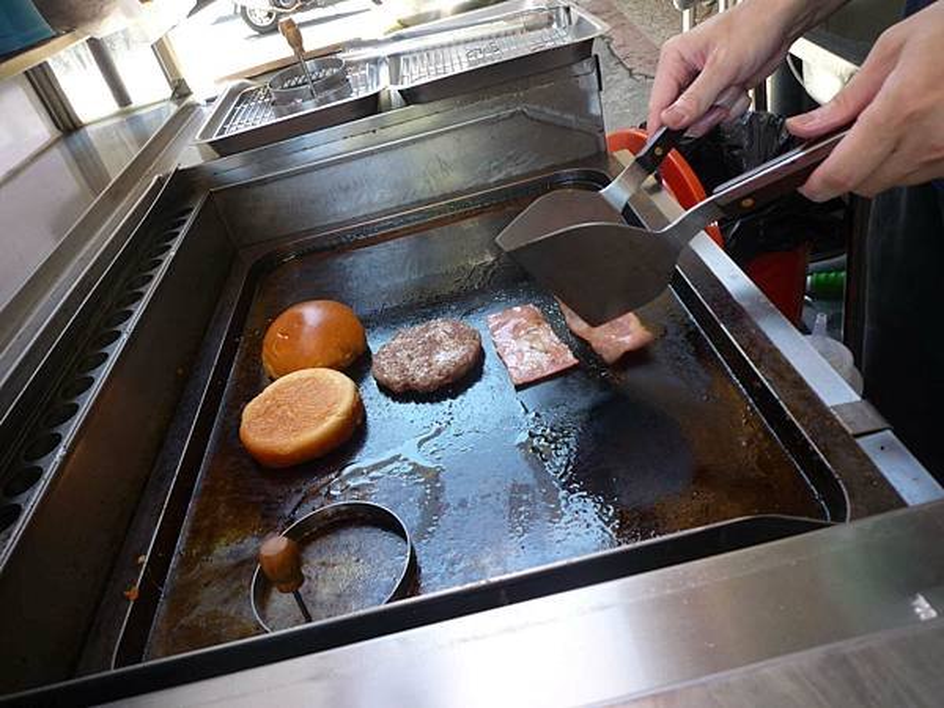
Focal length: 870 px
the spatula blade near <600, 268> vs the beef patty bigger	The spatula blade
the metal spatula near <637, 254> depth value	62.2 centimeters
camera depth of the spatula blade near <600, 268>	63.0 centimeters
